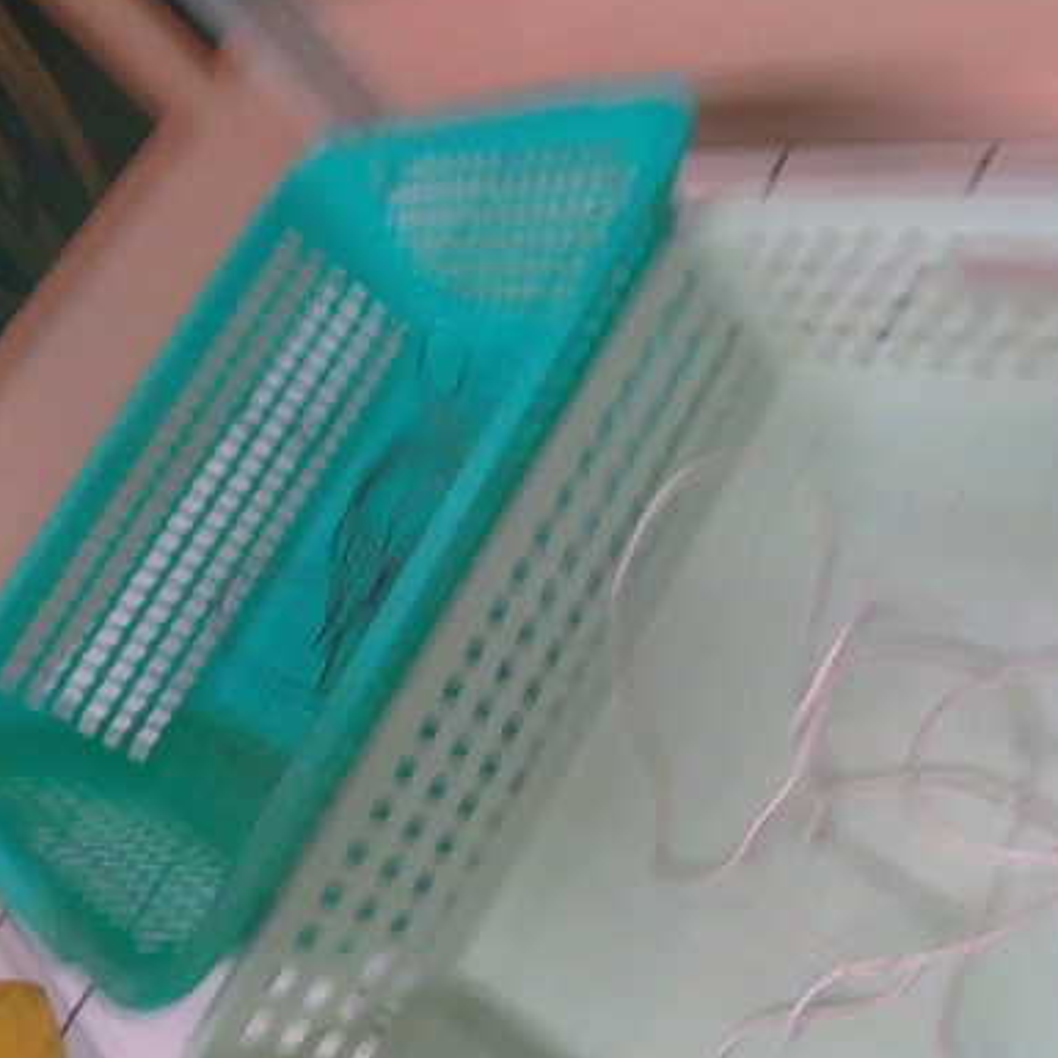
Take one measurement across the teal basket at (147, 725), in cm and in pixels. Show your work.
Real span: about 34.7 cm
Edges: (25, 922), (534, 109)
Span in the image = sqrt((534 - 25)^2 + (922 - 109)^2) = 959 px
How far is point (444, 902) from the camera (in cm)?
36.8
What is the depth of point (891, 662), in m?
0.34
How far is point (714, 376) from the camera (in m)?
0.40
